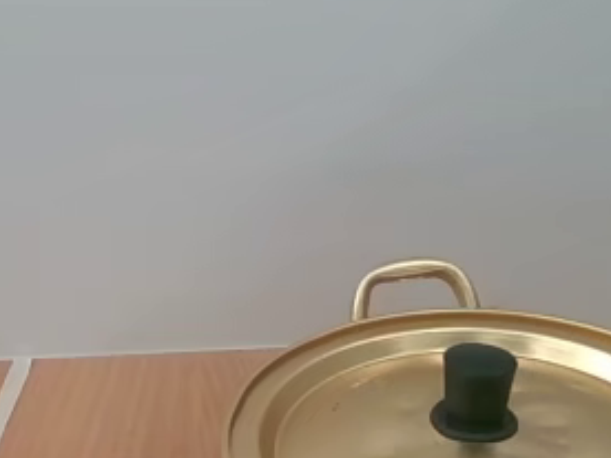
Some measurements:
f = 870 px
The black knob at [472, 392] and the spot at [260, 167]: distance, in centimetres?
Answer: The 3D distance between the black knob at [472, 392] and the spot at [260, 167] comes to 22.0 centimetres.
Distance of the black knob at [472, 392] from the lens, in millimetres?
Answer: The black knob at [472, 392] is at a depth of 272 millimetres.
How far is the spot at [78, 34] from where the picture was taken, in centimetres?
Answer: From the viewpoint of this photo, the spot at [78, 34] is 42.8 centimetres away.
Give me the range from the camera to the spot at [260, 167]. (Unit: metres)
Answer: Looking through the camera, the spot at [260, 167] is about 0.461 metres away.
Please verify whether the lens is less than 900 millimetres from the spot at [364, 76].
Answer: Yes
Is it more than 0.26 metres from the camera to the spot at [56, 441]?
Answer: Yes
